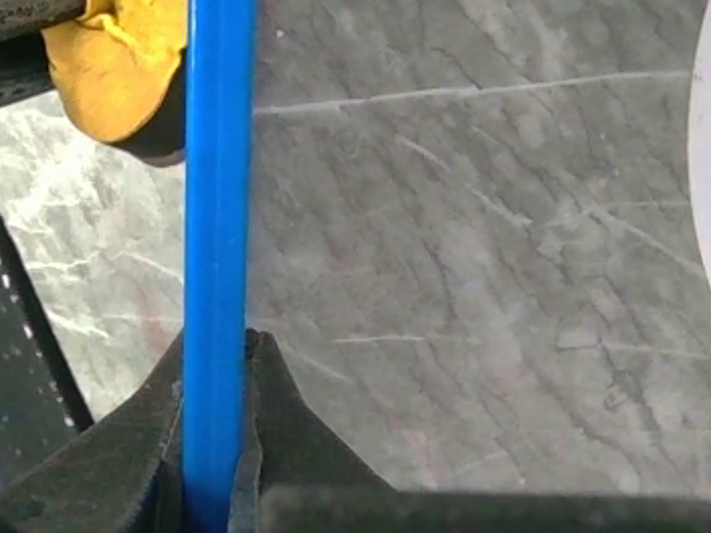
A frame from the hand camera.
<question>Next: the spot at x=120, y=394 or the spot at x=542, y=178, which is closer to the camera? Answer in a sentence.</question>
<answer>The closer one is the spot at x=542, y=178.</answer>
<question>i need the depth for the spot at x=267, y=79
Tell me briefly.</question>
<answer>About 27.8 cm from the camera.</answer>
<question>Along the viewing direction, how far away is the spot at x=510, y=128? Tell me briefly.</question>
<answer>25.3 cm from the camera.</answer>
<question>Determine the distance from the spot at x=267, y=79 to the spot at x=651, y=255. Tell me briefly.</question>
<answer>Best guess: 12.6 cm.</answer>
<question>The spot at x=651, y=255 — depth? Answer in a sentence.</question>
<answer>It's roughly 24.6 cm from the lens.</answer>
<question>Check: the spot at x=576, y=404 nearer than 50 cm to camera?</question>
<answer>yes</answer>
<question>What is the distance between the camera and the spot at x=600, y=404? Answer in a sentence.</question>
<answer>It's 26.3 cm away.</answer>
